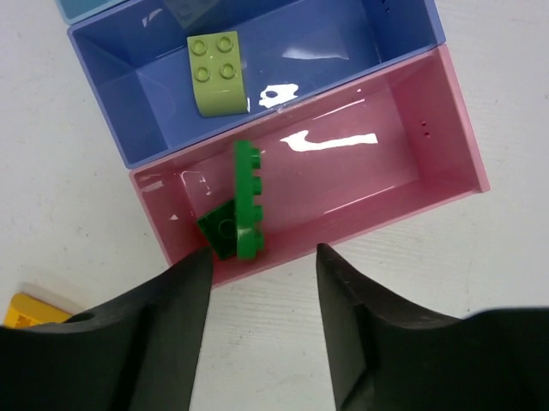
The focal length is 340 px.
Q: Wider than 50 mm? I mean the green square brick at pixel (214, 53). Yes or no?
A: no
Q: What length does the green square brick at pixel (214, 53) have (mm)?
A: approximately 49 mm
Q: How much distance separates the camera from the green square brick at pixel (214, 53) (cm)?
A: approximately 20.8 cm
